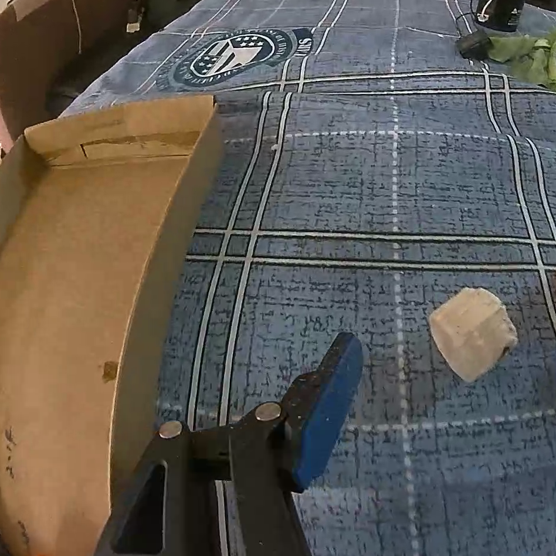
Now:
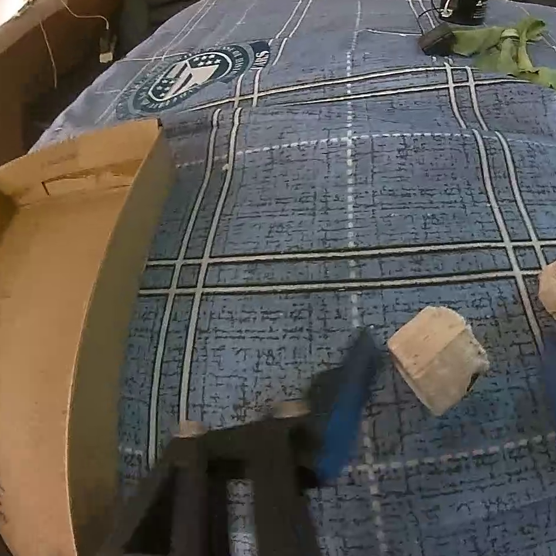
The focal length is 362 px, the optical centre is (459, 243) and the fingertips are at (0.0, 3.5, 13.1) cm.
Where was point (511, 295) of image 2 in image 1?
[534, 286]
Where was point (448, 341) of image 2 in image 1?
[485, 317]
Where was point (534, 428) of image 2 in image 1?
[548, 402]
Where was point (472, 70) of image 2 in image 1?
[508, 78]
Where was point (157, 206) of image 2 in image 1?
[209, 178]
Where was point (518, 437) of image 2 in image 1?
[534, 409]
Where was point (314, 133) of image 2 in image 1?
[362, 124]
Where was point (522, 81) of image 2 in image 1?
[553, 93]
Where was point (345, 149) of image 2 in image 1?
[391, 142]
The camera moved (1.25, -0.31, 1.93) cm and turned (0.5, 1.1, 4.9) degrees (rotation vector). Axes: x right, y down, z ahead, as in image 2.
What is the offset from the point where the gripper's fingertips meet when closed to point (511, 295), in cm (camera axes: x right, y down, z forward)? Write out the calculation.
Match in image 1: (534, 286)
Lens distortion: too large to triangulate
Estimated depth ≈ 14.9 cm
Right of the camera = (x - centre x) · depth / focal length = (511 - 459) · 14.9 / 362 = 2.1 cm
Down from the camera = (y - centre y) · depth / focal length = (295 - 243) · 14.9 / 362 = 2.1 cm
From the fingertips = (right, down, depth) - fingertips = (2.1, 2.1, 14.9) - (0.0, 3.5, 13.1) = (2.1, -1.4, 1.8) cm
Between the fingers? no
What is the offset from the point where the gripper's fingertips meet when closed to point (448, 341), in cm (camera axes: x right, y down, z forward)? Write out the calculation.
Match in image 1: (485, 317)
Lens distortion: small
Without the rotation = (485, 317) rotated by (-0.5, -1.1, -4.9) degrees = (484, 318)
Disparity in x = 484 - 448 = 36 px
Pixels from centre = 484 - 459 = 25 px
Depth = (focal length · move right - pixels from centre · move ahead) / disparity = (362 · 1.25 - 25 · 1.93) / 36 = (452.5 - 48.25) / 36 = 404.25 / 36 = 11.2 cm
Right of the camera = (x - centre x) · depth / focal length = (448 - 459) · 11.2 / 362 = -0.3 cm
Down from the camera = (y - centre y) · depth / focal length = (341 - 243) · 11.2 / 362 = 3.0 cm
From the fingertips = (right, down, depth) - fingertips = (-0.3, 3.0, 11.2) - (0.0, 3.5, 13.1) = (-0.3, -0.5, -1.9) cm
Between the fingers? yes
